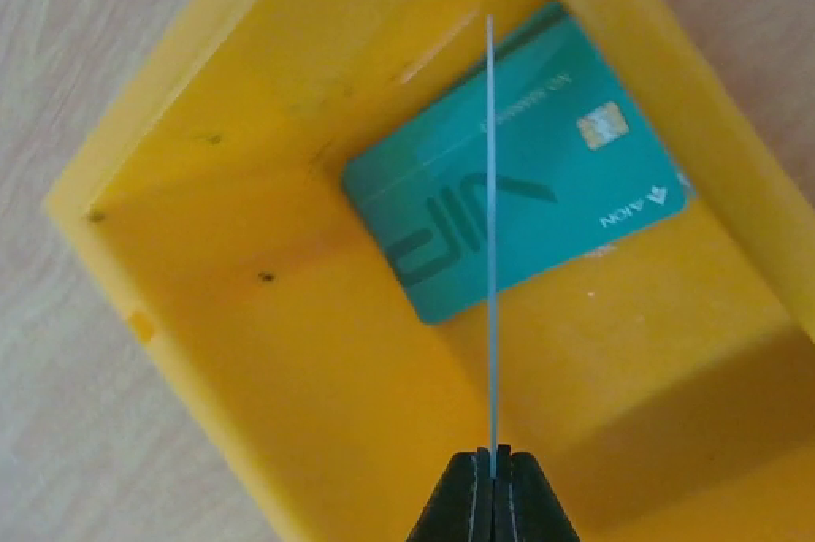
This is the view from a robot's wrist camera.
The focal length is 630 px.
Want the yellow bin at x=766, y=441 closer to the image centre? Push it from which side, right or left?

right

If you cut the photo in half but wanted to keep the part of the yellow bin at x=766, y=441, which half would you keep, left or right?

right

